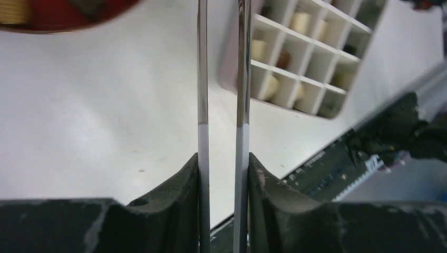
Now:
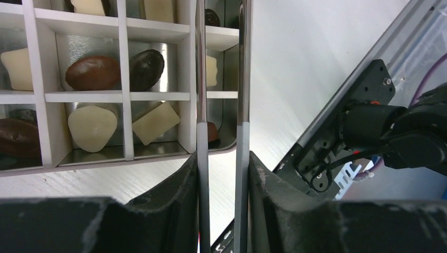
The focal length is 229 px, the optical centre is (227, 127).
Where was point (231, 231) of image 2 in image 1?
[301, 169]
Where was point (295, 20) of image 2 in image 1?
[374, 51]
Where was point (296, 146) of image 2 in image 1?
[351, 130]
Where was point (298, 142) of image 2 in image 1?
[353, 128]
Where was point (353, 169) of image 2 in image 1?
[378, 162]
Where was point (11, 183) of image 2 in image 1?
[223, 88]
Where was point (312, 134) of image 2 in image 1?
[362, 125]
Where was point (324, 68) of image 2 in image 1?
[380, 86]
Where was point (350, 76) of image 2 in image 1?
[393, 97]
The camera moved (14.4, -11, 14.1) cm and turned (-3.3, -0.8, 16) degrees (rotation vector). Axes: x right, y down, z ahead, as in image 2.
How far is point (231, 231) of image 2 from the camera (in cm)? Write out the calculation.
In image 1: (301, 169)
Lens distortion: small
With the camera's turn undone = (301, 169) rotated by (3.3, 0.8, -16) degrees = (311, 133)
Disparity in y = 133 - 231 = -98 px
Pixels from centre = 133 - 127 = 6 px
Depth = (focal length * move down - pixels from centre * move ahead) / disparity = (229 * (-11) - 6 * 14.1) / (-98) = (-2519 - 84.6) / (-98) = -2603.6 / (-98) = 26.6 cm
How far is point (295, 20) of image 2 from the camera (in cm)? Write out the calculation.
In image 1: (374, 51)
Lens distortion: small
With the camera's turn undone = (374, 51) rotated by (3.3, 0.8, -16) degrees = (353, -4)
Disparity in x = 353 - 295 = 58 px
Pixels from centre = 353 - 227 = 126 px
Depth = (focal length * move right - pixels from centre * move ahead) / disparity = (229 * 14.4 - 126 * 14.1) / 58 = (3297.6 - 1776.6) / 58 = 1521 / 58 = 26.2 cm
